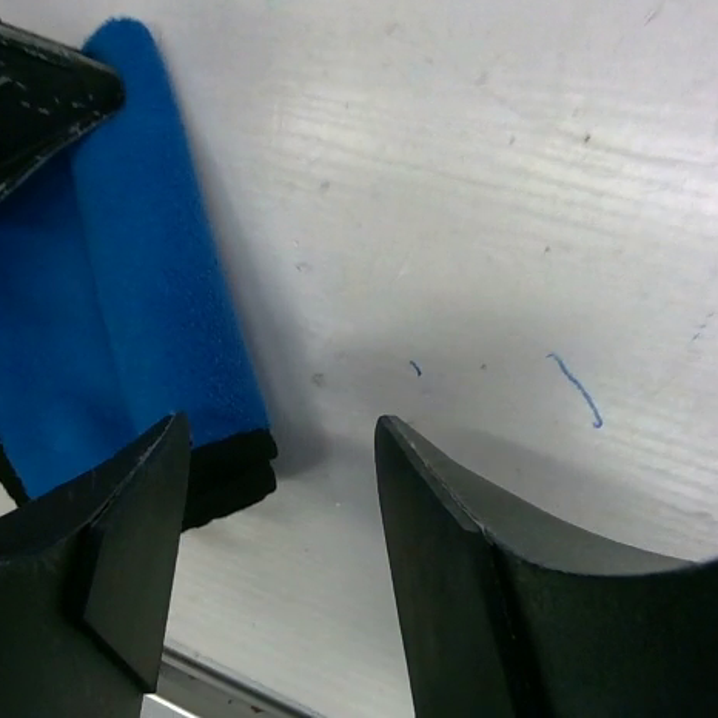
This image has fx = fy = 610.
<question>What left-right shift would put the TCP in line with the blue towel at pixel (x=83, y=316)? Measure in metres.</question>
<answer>left 0.07 metres</answer>
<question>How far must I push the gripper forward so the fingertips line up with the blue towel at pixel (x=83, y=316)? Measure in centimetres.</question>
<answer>6 centimetres</answer>
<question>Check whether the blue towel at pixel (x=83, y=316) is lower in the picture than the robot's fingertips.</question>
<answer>no</answer>
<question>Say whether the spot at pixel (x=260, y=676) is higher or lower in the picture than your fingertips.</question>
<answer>lower</answer>
